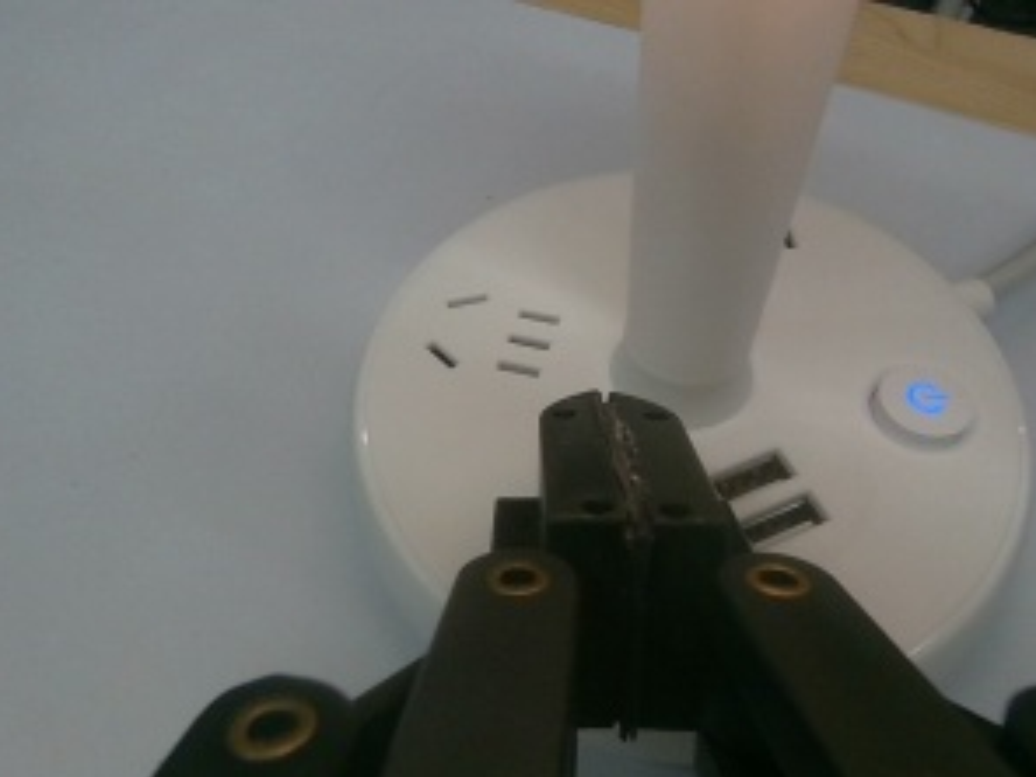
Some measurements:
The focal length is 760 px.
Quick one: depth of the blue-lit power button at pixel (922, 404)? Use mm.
about 125 mm
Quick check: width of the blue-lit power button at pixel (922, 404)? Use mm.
about 16 mm
